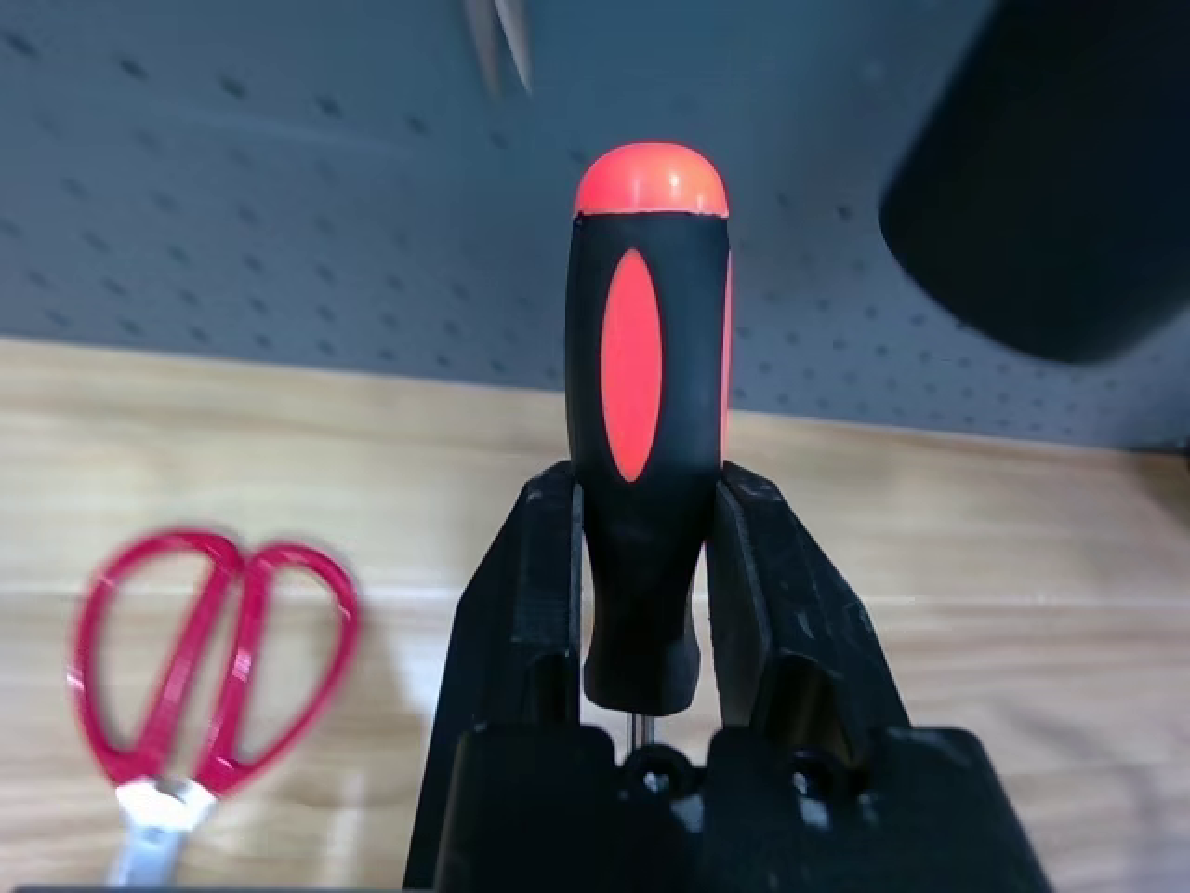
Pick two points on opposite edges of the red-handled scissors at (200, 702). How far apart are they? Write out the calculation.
Physical span: about 8.5 cm
Opposite edges: (86, 599), (267, 763)
Apparent span = sqrt((267 - 86)^2 + (763 - 599)^2) = 244 px
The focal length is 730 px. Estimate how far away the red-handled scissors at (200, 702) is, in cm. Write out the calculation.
Distance from the camera = focal length * physical span / apparent span = 730 * 8.5 / 244 = 25.4 cm
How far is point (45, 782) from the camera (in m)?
0.228
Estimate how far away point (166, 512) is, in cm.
27.6
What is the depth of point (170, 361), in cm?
30.1
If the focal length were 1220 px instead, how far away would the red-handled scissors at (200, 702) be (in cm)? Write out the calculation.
Distance from the camera = focal length * physical span / apparent span = 1220 * 8.5 / 244 = 42.5 cm
